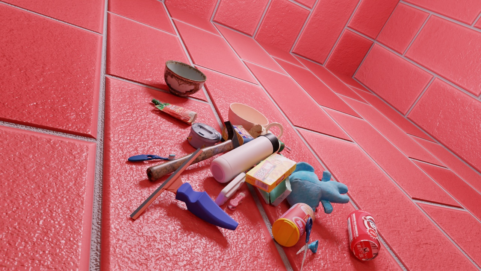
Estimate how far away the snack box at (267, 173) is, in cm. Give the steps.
Edge pixels: (245, 181), (296, 162)
Physical size parallel to the image plane ≈ 14.6 cm
Size in the image = √((296 − 245)² + (181 − 162)²) = 54 px
Focal length ≈ 340 px
Distance = focal length × physical size ÷ size in the image = 340 × 14.6 ÷ 54 = 91.9 cm
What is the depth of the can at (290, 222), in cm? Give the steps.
Edge pixels: (307, 204), (277, 242)
Physical size parallel to the image plane ≈ 11.7 cm
Size in the image = √((307 − 277)² + (242 − 204)²) = 48 px
Distance = focal length × physical size ÷ size in the image = 340 × 11.7 ÷ 48 = 82.9 cm
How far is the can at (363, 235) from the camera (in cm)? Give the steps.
Edge pixels: (357, 209), (367, 260)
Physical size parallel to the image plane ≈ 14.0 cm
Size in the image = √((367 − 357)² + (260 − 209)²) = 52 px
Distance = focal length × physical size ÷ size in the image = 340 × 14.0 ÷ 52 = 91.5 cm
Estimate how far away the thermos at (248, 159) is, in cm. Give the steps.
Edge pixels: (212, 174), (278, 140)
Physical size parallel to the image plane ≈ 21.1 cm
Size in the image = √((278 − 212)² + (174 − 140)²) = 74 px
Distance = focal length × physical size ÷ size in the image = 340 × 21.1 ÷ 74 = 96.9 cm
